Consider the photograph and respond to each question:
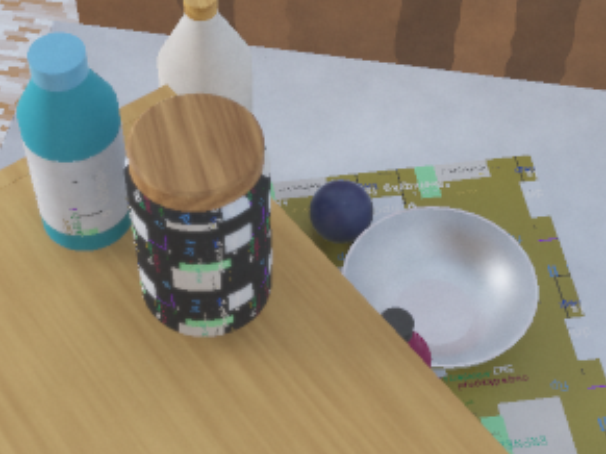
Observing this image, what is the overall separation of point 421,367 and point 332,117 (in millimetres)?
772

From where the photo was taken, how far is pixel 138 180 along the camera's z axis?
602mm

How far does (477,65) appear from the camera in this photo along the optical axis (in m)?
1.60

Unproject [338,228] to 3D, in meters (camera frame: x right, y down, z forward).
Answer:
(0.036, 0.001, 1.274)

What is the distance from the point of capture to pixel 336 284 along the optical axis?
714mm

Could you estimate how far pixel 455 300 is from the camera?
1.27 m

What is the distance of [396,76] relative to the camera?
1468 millimetres

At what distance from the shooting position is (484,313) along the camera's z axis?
1262mm

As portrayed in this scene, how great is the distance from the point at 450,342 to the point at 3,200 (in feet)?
1.99

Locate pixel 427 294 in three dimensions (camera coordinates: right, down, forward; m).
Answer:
(0.126, 0.068, 1.277)

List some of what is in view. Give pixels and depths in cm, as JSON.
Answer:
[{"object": "bowl", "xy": [448, 282], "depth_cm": 128.6}, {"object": "bottle", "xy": [73, 146], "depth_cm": 65.3}, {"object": "ball", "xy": [340, 211], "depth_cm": 126.9}, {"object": "jar", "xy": [200, 213], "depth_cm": 60.4}]

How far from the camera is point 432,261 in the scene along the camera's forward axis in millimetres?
1295

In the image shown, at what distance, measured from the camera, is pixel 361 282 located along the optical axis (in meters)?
1.26
